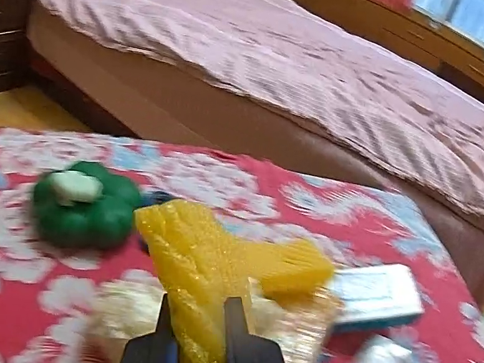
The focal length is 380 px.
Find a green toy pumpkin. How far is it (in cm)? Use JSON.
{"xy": [103, 221], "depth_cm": 27.7}
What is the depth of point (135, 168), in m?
0.38
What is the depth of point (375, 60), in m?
1.57
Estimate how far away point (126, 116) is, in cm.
120.7
